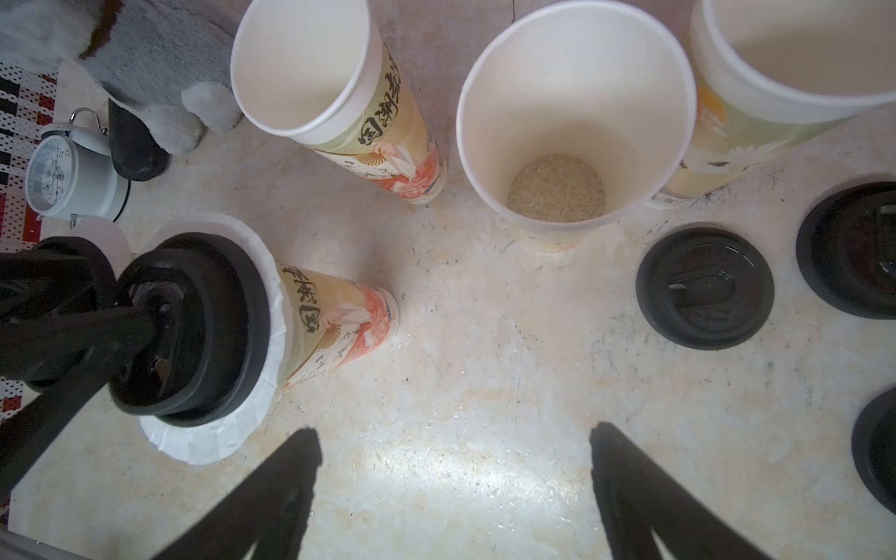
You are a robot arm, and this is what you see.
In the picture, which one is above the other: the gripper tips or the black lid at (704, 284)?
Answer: the black lid at (704, 284)
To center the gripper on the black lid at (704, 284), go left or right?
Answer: right
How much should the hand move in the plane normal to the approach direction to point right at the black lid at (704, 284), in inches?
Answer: 7.5 inches right, then 0.9 inches down
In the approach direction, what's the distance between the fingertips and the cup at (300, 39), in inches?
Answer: 6.8 inches
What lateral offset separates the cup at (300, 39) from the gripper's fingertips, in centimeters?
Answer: 9.6 centimeters left
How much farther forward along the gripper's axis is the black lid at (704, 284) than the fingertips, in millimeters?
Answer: 147 millimeters
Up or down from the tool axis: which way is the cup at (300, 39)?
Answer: up
